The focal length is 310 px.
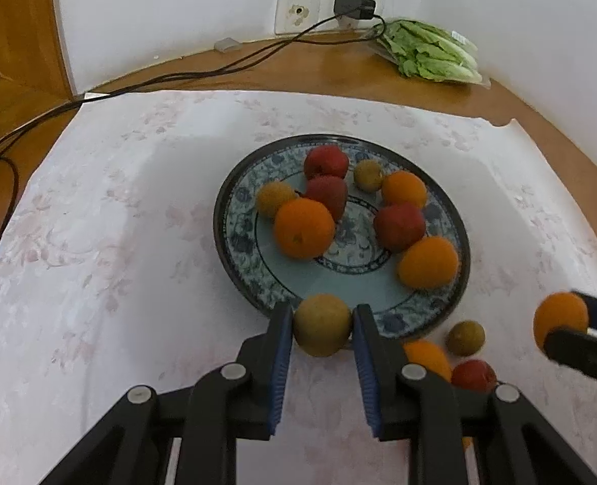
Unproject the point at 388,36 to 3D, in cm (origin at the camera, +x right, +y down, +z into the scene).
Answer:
(14.2, -33.3, 40.6)

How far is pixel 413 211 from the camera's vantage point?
0.621 ft

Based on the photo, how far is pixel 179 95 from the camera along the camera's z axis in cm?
30.5

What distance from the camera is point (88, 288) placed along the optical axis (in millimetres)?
165

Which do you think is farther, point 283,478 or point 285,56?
point 285,56

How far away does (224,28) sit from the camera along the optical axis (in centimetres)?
38.1

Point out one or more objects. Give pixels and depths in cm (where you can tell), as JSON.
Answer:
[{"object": "brownish-yellow fruit", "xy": [322, 325], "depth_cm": 11.1}, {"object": "black cable", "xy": [180, 76]}, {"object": "red apple", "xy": [473, 376], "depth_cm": 13.7}, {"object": "small brownish fruit", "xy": [465, 337], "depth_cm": 15.9}, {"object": "white flowered cloth", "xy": [129, 241], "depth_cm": 18.9}, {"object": "wall socket", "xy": [329, 19]}]

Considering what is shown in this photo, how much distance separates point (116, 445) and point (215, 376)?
0.035m

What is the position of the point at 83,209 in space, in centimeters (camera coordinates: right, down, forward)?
(-16.7, -2.3, 19.8)

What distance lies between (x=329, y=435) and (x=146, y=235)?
0.167 metres

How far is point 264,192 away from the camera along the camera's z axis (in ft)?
0.646

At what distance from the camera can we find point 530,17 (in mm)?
378

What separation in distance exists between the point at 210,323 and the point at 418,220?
14.2 centimetres

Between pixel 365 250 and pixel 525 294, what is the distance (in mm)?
146

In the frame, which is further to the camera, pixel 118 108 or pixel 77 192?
pixel 118 108

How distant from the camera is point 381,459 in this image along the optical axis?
5.19 inches

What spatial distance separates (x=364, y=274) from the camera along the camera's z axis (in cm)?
19.3

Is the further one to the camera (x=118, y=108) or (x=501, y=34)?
(x=501, y=34)
